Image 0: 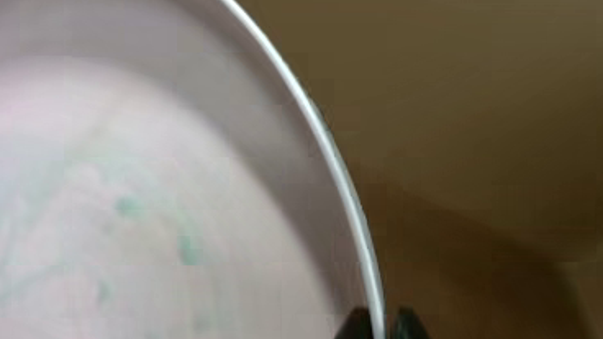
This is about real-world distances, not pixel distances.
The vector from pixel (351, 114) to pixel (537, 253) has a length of 440 millimetres.
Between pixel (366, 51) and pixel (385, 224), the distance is 213 millimetres.
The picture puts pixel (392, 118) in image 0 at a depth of 629 millimetres.
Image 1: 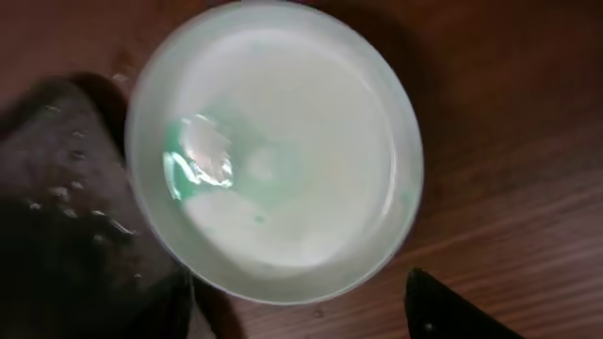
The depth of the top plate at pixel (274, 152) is 207 millimetres.
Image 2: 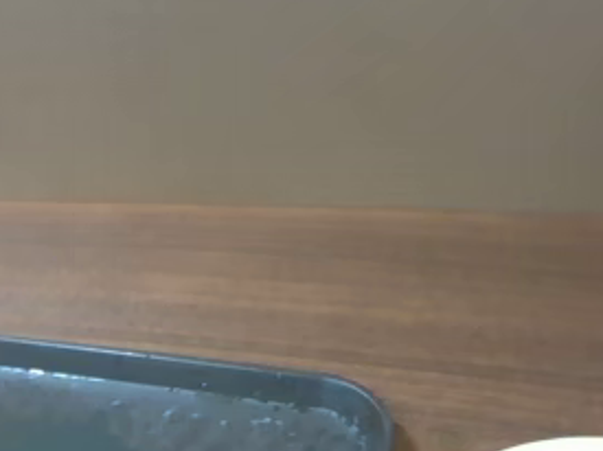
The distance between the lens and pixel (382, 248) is 565 millimetres.
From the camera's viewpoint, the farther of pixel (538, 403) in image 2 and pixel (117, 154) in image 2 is pixel (117, 154) in image 2.
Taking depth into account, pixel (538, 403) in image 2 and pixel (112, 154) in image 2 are 452 millimetres apart.
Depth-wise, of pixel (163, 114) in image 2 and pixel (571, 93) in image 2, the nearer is pixel (571, 93) in image 2.
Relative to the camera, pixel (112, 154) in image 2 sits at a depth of 675 millimetres.
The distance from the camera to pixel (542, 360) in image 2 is 421 millimetres.
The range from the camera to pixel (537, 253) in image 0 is 834 millimetres.
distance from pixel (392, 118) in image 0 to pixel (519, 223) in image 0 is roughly 313 millimetres
